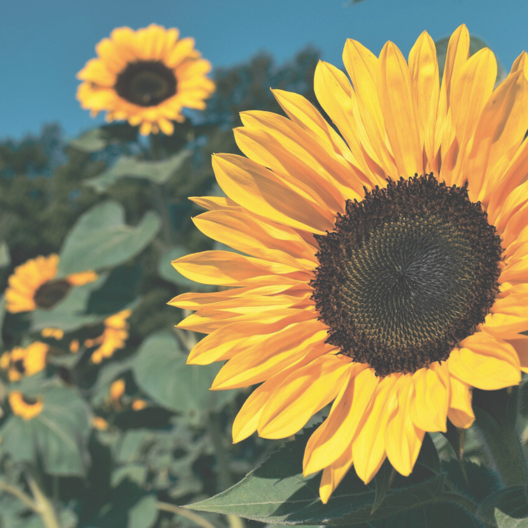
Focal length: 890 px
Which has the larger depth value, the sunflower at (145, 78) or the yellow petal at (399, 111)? the sunflower
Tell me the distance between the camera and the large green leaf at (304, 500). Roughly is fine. 442 mm
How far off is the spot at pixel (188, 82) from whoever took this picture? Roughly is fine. 1027 mm
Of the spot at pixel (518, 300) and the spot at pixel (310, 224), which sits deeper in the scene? the spot at pixel (310, 224)
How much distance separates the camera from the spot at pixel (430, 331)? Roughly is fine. 457 mm
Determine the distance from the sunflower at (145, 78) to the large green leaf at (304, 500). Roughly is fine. 703 mm
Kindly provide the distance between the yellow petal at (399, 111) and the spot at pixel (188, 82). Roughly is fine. 607 mm
